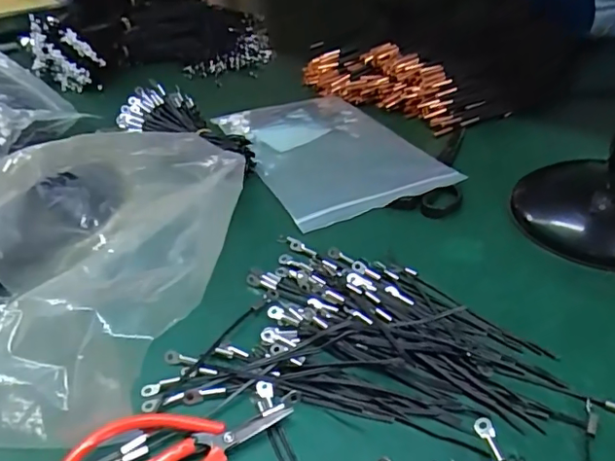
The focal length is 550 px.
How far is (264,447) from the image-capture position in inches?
11.29

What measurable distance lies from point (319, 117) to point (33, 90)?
0.320 m

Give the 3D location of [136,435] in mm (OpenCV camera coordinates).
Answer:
(-90, 108, 288)

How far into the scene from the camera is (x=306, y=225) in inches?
17.12

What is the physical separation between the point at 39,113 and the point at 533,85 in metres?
0.535

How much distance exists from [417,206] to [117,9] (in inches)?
26.62

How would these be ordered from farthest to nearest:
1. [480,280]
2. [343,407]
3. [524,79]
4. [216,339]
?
[524,79]
[480,280]
[216,339]
[343,407]

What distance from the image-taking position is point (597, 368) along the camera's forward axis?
319 mm

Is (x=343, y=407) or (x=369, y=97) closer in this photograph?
(x=343, y=407)

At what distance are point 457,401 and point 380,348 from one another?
51 millimetres

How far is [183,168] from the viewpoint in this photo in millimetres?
457

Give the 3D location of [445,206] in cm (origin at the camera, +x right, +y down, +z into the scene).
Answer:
(11.3, -2.0, 44.9)

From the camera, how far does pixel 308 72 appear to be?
67.4cm

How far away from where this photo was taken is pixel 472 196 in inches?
18.11

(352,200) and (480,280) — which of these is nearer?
(480,280)

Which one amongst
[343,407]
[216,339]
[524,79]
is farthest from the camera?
[524,79]

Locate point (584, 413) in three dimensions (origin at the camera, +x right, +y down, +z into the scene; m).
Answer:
(0.147, 0.097, 0.291)

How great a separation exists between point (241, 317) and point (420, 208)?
18.0 centimetres

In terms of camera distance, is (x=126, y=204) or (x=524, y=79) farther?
(x=524, y=79)

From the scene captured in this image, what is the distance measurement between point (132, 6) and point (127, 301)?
2.286 ft

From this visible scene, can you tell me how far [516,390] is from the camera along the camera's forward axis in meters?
0.306

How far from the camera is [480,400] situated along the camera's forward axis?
304 mm

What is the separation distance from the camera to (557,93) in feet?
2.061
